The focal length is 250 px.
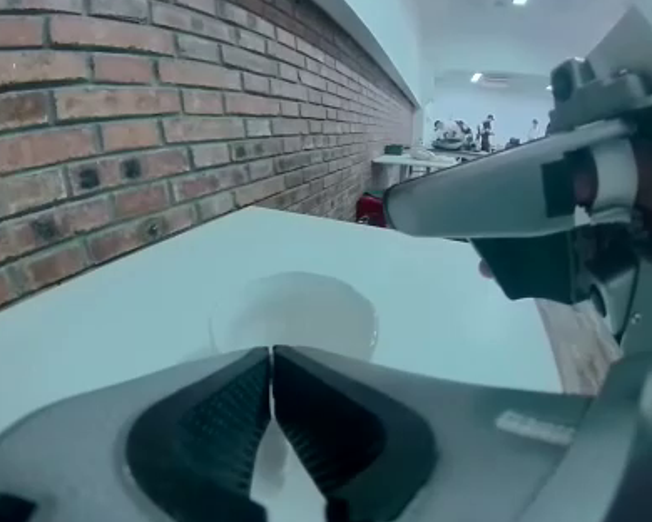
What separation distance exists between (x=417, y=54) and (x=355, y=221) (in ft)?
8.628

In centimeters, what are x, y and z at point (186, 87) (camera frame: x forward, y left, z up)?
(37.1, 25.7, 34.0)

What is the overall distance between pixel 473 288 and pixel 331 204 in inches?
35.90

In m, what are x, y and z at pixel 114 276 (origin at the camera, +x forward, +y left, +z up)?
(0.300, 0.317, -0.033)

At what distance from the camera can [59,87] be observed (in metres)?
0.173

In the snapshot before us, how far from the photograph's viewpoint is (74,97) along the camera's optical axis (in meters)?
0.199

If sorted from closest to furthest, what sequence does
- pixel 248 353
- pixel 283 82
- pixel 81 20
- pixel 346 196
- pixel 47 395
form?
pixel 248 353
pixel 47 395
pixel 81 20
pixel 283 82
pixel 346 196

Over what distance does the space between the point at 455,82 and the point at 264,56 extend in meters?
4.470

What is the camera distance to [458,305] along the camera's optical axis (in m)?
0.320

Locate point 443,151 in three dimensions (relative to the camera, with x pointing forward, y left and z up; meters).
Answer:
(3.328, -1.697, 1.461)

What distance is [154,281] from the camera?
1.016 feet

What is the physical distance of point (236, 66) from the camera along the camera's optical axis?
0.469 metres

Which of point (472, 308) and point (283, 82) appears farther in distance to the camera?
point (283, 82)

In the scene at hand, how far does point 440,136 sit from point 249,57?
429.1 centimetres

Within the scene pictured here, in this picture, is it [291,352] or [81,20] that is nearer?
[291,352]

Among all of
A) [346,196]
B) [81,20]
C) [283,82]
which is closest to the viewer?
[81,20]

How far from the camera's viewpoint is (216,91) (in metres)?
0.441

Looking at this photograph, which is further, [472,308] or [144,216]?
[144,216]

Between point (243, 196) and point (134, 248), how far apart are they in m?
0.314

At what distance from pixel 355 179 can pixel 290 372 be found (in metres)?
1.464

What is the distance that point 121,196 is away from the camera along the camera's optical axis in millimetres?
318

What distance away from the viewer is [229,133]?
20.18 inches

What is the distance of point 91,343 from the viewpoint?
0.638 feet
